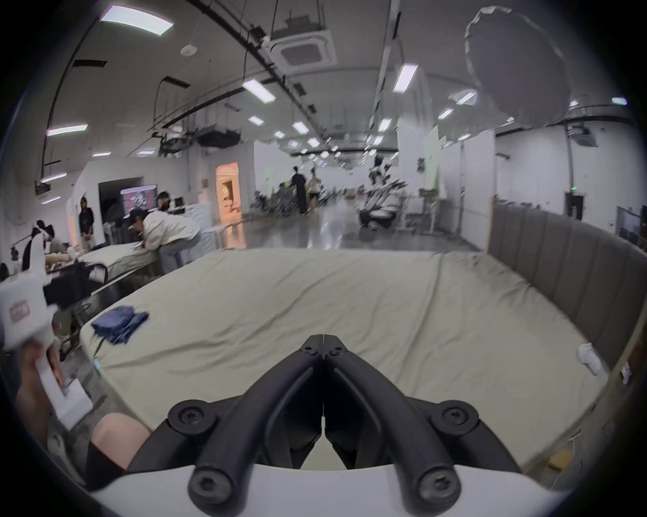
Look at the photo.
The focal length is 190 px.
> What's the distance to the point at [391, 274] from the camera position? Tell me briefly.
Looks like 0.81 m.
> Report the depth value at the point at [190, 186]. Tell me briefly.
It's 6.27 m away.
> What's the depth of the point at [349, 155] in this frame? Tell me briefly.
The point at [349, 155] sits about 7.26 m away.
